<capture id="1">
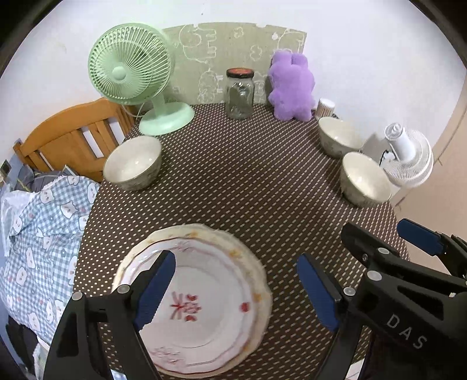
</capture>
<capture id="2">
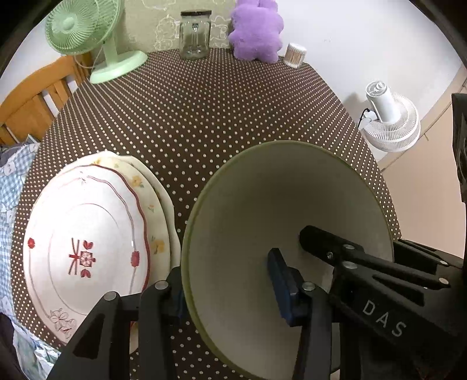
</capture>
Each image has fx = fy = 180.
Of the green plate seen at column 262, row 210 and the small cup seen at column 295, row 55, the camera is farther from the small cup.
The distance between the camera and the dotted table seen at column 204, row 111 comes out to 10.0 inches.
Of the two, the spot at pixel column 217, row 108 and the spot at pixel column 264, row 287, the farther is the spot at pixel column 217, row 108.
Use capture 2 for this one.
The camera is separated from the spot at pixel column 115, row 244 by 5.4 inches.
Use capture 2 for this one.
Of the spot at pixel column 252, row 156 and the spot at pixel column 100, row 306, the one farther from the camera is the spot at pixel column 252, row 156.
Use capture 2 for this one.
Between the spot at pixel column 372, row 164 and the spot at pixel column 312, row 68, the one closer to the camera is the spot at pixel column 372, row 164.
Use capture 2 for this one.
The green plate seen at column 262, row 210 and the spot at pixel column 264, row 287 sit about 1.9 inches from each other.
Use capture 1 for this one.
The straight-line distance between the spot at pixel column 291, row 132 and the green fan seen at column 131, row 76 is 16.3 inches.
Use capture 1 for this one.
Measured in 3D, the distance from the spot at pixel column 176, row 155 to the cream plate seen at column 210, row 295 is 12.0 inches.
